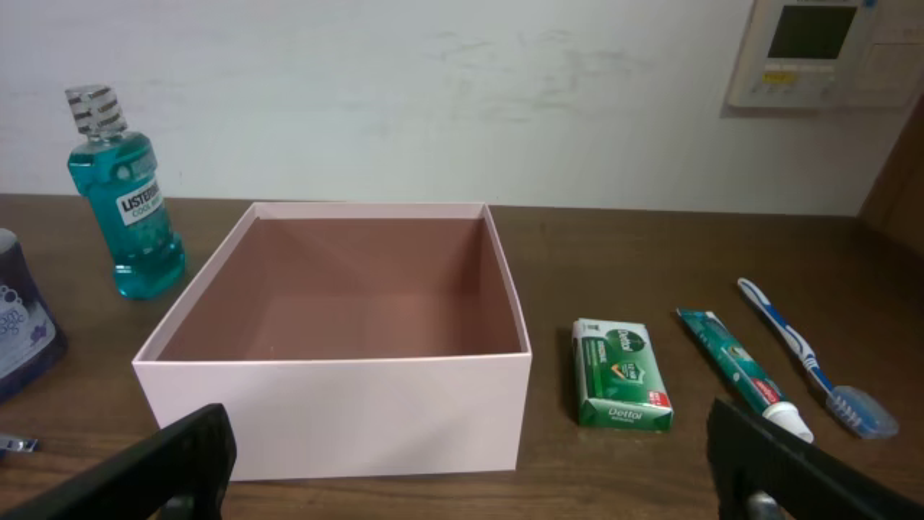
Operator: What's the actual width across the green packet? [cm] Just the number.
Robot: 5.5
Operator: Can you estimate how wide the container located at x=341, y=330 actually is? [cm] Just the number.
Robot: 19.4
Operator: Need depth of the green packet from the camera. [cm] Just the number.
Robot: 29.5
